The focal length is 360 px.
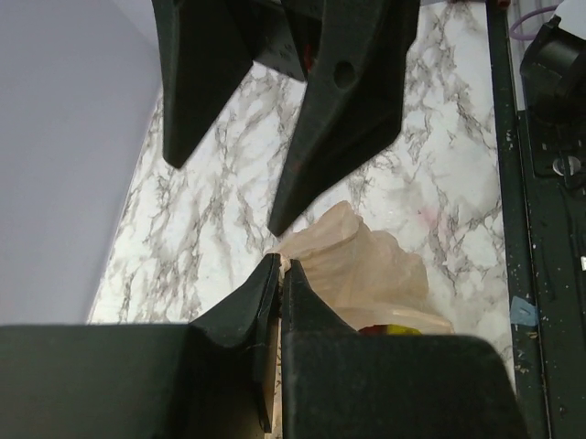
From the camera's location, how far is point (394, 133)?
177mm

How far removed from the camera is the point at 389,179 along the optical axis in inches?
21.94

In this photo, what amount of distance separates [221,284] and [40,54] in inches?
20.17

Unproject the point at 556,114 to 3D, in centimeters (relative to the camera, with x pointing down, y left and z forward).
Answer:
(-14.4, -34.4, 46.7)

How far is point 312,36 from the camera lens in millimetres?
161

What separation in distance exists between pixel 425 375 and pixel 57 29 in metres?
0.85

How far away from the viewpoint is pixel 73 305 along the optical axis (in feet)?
2.20

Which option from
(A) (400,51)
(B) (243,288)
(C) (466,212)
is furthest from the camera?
(C) (466,212)

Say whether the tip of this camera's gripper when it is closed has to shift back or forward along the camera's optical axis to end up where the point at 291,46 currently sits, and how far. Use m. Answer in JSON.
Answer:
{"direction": "forward", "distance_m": 0.020}

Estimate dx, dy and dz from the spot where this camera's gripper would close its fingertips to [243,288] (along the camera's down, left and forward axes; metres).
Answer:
(0.000, 0.009, -0.043)

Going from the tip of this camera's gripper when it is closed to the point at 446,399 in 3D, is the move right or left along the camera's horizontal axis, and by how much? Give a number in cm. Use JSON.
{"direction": "right", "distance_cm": 1.9}

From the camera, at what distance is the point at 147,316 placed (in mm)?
638

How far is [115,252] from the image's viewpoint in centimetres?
72.7

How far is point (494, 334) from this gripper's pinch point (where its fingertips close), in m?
0.39

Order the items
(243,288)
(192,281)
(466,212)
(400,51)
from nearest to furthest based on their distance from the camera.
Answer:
(243,288) → (400,51) → (466,212) → (192,281)

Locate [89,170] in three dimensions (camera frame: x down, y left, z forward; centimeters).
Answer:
(-10.6, 40.8, 70.4)

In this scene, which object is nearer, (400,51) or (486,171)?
(400,51)

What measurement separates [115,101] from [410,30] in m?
0.80

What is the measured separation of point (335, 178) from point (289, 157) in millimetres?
36

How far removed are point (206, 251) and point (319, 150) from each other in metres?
0.53

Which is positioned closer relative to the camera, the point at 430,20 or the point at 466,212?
the point at 466,212

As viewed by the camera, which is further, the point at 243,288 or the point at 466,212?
the point at 466,212

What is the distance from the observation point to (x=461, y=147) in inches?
20.95

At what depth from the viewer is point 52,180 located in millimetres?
636

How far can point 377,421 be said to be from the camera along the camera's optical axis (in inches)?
1.10

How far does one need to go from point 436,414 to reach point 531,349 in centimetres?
48.9

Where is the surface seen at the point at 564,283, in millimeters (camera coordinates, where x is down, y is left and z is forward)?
(72, -321, 423)
